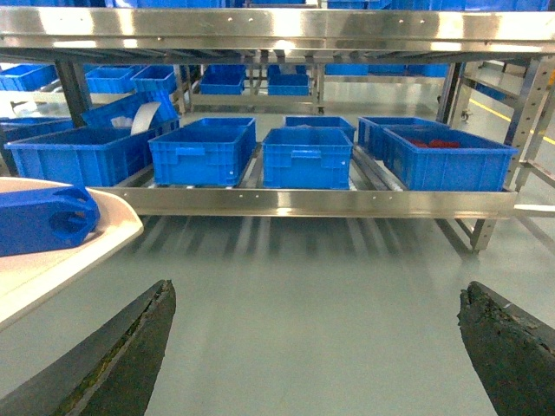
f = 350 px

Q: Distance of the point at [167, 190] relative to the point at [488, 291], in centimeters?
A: Looks like 119.5 centimetres.
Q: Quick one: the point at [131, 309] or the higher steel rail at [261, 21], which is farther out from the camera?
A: It would be the higher steel rail at [261, 21].
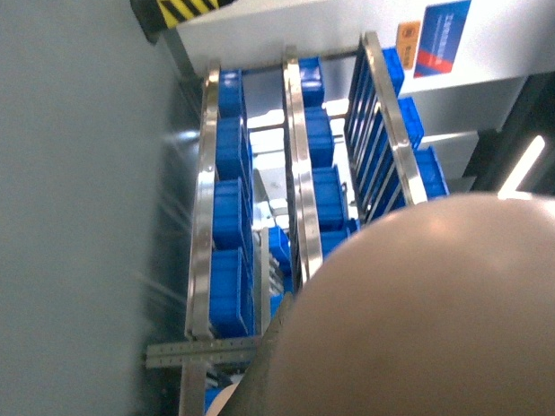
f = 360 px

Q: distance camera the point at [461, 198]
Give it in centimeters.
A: Somewhere near 9.0 centimetres.
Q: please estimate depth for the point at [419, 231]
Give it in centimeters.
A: Maybe 7.6 centimetres.
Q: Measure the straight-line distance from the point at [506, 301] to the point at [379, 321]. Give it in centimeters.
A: Around 2.2 centimetres, point to point.
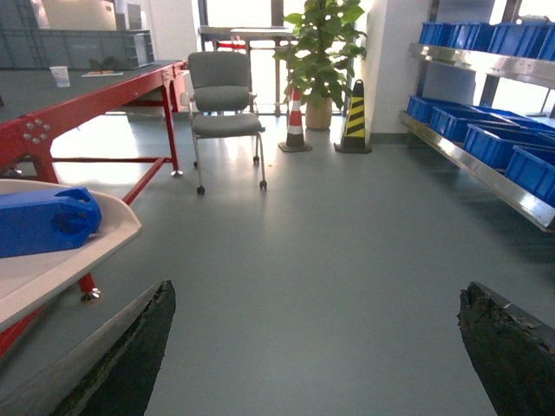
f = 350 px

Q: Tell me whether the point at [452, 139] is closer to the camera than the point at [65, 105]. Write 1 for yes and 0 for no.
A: 0
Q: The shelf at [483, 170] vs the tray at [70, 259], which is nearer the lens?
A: It looks like the tray is nearer.
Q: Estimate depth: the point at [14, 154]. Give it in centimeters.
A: Looks like 105.0 centimetres.
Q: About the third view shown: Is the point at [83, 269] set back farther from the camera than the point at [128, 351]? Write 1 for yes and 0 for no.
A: 1
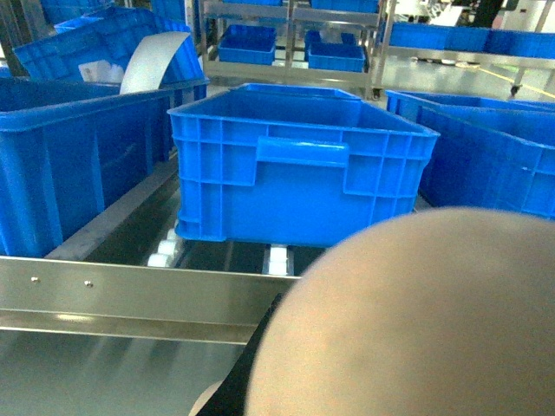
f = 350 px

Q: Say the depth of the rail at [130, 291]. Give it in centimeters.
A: I'd estimate 37.4 centimetres.
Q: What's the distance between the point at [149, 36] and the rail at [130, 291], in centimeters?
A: Around 59.5 centimetres.
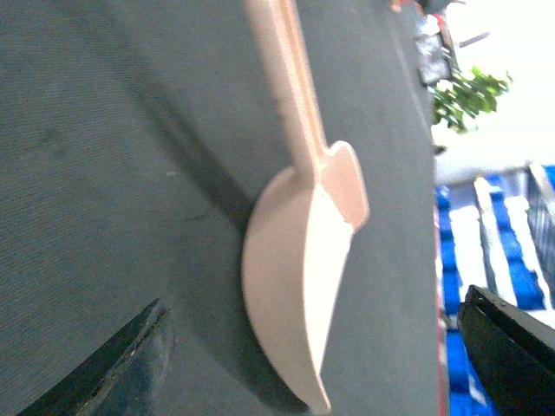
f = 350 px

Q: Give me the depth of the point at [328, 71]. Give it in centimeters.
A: About 50.5 centimetres.
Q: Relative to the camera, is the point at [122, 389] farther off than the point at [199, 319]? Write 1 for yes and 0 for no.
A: 0
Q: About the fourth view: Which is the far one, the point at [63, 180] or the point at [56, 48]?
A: That would be the point at [56, 48].
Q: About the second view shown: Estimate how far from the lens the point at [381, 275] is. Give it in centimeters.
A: Roughly 7.2 centimetres.
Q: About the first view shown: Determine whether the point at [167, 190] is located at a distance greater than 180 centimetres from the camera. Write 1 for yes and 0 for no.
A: 0
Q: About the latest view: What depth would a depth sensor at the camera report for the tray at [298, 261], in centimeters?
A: The depth is 21.9 centimetres.
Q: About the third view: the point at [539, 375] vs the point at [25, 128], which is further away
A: Looks like the point at [25, 128].
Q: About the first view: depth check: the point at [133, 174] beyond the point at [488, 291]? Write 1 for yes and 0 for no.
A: 1
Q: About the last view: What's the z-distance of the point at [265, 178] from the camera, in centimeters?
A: Estimated at 30.8 centimetres.
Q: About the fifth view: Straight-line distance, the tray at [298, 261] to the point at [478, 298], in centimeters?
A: About 13.2 centimetres.
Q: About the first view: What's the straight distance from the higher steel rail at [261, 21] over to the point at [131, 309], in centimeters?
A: Somewhere around 101.3 centimetres.
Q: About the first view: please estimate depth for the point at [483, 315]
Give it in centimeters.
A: Maybe 8.6 centimetres.
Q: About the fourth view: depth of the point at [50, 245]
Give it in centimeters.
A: About 38.6 centimetres from the camera.
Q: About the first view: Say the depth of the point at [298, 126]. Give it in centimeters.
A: Maybe 180.8 centimetres.
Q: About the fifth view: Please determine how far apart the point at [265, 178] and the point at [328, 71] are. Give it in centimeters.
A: Roughly 27.7 centimetres in a straight line.
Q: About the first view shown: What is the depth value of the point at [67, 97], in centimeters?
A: 176.7 centimetres.
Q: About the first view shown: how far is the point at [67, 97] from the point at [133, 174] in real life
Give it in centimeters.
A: 78.7 centimetres
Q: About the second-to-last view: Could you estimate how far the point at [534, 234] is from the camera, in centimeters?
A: Estimated at 6.9 centimetres.
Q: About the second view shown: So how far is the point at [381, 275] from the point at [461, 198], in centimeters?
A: Best guess: 3.5 centimetres.
